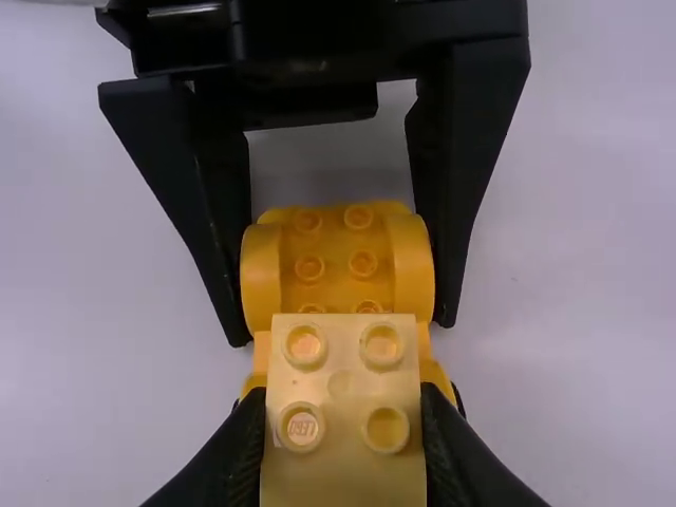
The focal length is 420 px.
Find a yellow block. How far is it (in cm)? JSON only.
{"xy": [343, 432], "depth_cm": 8.2}
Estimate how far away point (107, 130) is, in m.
0.178
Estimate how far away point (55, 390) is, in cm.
13.5
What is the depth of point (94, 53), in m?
0.197
